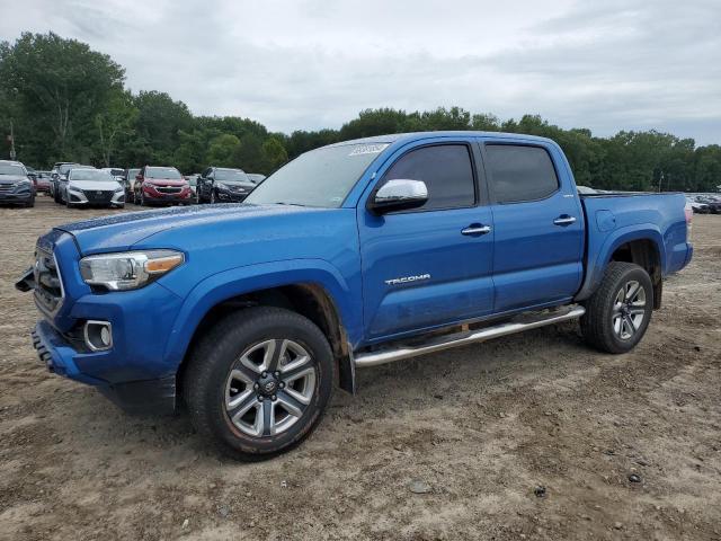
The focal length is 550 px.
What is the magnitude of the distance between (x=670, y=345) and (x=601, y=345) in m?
0.88

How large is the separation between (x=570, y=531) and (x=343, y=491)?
1069 millimetres

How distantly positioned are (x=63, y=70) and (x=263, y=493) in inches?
2529

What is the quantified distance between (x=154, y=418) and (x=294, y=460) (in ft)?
3.57

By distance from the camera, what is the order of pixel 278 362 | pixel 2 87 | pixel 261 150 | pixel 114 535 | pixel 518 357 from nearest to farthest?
pixel 114 535 < pixel 278 362 < pixel 518 357 < pixel 2 87 < pixel 261 150

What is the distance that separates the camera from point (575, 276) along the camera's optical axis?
173 inches

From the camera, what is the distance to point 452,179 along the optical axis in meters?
3.81

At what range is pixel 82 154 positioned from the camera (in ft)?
211

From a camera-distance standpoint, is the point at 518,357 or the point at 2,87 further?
the point at 2,87

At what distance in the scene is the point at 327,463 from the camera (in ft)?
9.84

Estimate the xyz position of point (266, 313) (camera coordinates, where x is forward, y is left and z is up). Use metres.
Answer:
(2.95, 0.51, -0.23)

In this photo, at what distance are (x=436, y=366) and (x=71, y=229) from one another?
9.33 ft

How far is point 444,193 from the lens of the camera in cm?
374

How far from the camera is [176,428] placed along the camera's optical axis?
11.1 feet

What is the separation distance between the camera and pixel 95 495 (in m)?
2.72

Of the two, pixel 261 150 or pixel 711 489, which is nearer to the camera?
pixel 711 489

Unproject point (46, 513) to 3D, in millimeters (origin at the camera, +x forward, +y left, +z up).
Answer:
(2570, 1475, -1141)

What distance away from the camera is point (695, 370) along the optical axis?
4.44 metres

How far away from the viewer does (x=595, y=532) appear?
96.0 inches

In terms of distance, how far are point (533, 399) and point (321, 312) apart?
1.70 metres

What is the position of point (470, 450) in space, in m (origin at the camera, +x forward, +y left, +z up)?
(3.14, -0.63, -1.03)

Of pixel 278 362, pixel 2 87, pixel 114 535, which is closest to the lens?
pixel 114 535
